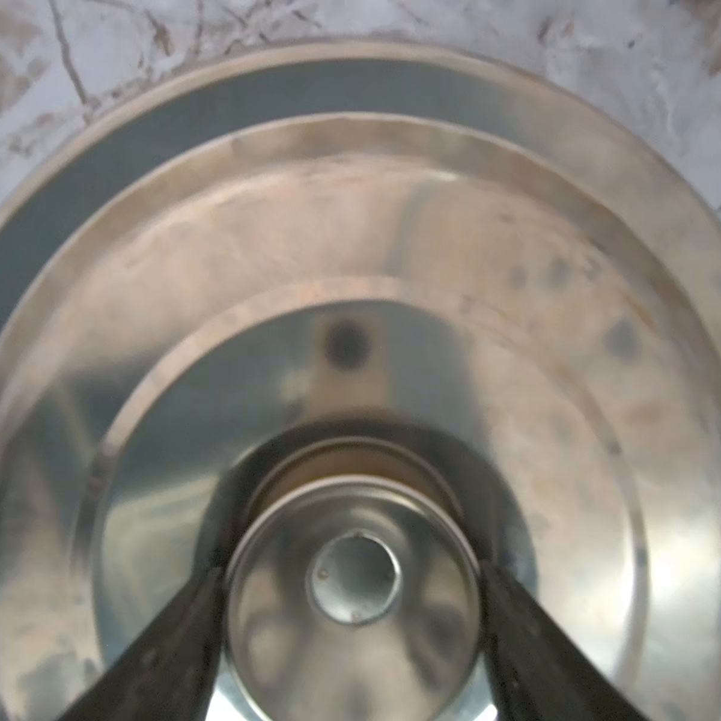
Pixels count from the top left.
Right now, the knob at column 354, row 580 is 0.9 cm from the gripper tips.
